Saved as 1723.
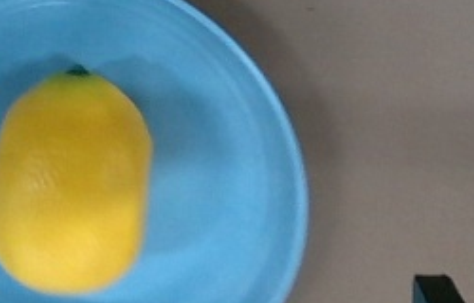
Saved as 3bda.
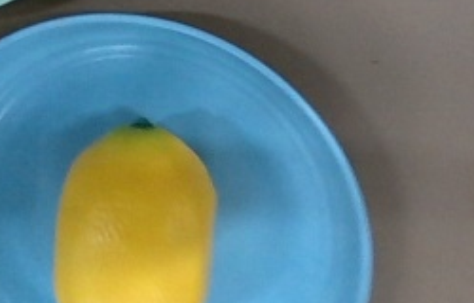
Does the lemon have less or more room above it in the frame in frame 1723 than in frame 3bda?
less
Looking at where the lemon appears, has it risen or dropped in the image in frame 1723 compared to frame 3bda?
risen
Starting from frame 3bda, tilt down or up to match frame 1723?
down
